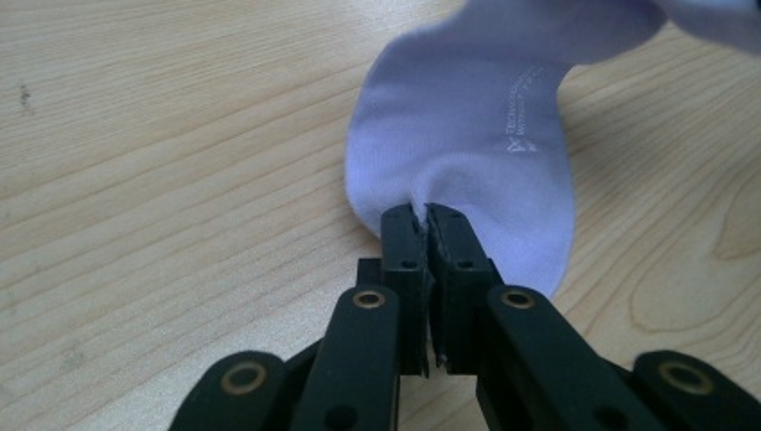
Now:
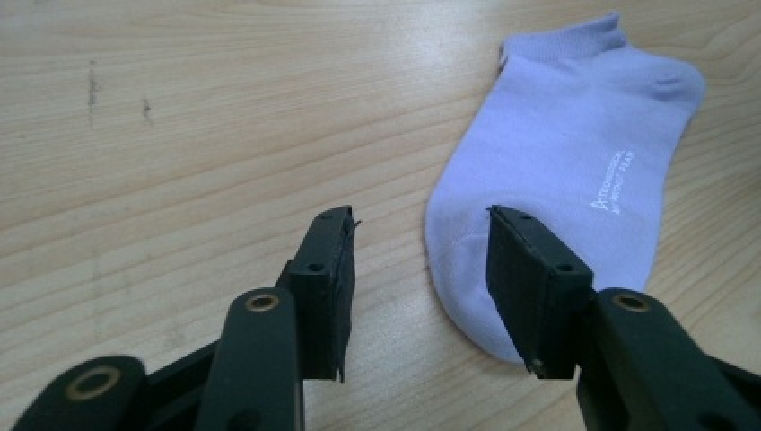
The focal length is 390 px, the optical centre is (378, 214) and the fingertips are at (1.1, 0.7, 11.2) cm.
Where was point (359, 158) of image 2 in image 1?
[279, 132]
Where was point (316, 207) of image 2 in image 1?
[232, 191]
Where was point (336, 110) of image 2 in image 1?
[251, 79]
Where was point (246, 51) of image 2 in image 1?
[143, 19]
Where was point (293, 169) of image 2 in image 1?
[204, 151]
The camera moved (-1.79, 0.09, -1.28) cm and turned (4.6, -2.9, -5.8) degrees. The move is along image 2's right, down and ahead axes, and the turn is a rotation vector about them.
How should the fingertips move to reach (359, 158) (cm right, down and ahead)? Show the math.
Match in image 1: (279, 132)
Lens distortion: small
Without the rotation = (279, 132) rotated by (-4.6, 2.9, 5.8) degrees = (308, 157)
Shift in x = 308 - 359 = -51 px
Pixels from centre = 308 - 378 = -70 px
Depth = (focal length * move right - pixels from centre * move ahead) / shift = (390 * (-1.79) - (-70) * (-1.28)) / (-51) = (-698.1 - 89.6) / (-51) = -787.7 / (-51) = 15.4 cm
Right of the camera = (x - centre x) * depth / focal length = (359 - 378) * 15.4 / 390 = -0.8 cm
Down from the camera = (y - centre y) * depth / focal length = (158 - 214) * 15.4 / 390 = -2.2 cm
From the fingertips = (right, down, depth) - fingertips = (-0.8, -2.2, 15.4) - (1.1, 0.7, 11.2) = (-1.9, -2.9, 4.2) cm
Between the fingers? no
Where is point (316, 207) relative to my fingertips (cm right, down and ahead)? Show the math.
Match in image 1: (232, 191)
Lens distortion: small
Without the rotation = (232, 191) rotated by (-4.6, 2.9, 5.8) degrees = (256, 209)
Shift in x = 256 - 316 = -60 px
Pixels from centre = 256 - 378 = -122 px
Depth = (focal length * move right - pixels from centre * move ahead) / shift = (390 * (-1.79) - (-122) * (-1.28)) / (-60) = (-698.1 - 156.16) / (-60) = -854.26 / (-60) = 14.2 cm
Right of the camera = (x - centre x) * depth / focal length = (316 - 378) * 14.2 / 390 = -2.3 cm
Down from the camera = (y - centre y) * depth / focal length = (207 - 214) * 14.2 / 390 = -0.3 cm
From the fingertips = (right, down, depth) - fingertips = (-2.3, -0.3, 14.2) - (1.1, 0.7, 11.2) = (-3.4, -1.0, 3.0) cm
Between the fingers? no
